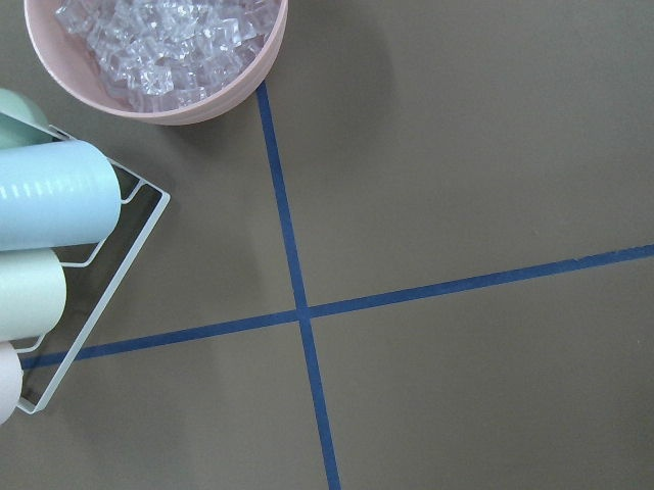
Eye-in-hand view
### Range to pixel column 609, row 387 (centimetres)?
~38.7 centimeters

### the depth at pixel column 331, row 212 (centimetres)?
~41.5 centimeters

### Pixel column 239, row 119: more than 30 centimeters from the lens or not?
yes

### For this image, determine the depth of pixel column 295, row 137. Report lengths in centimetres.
~42.2 centimeters

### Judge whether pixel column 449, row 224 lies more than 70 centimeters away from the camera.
no

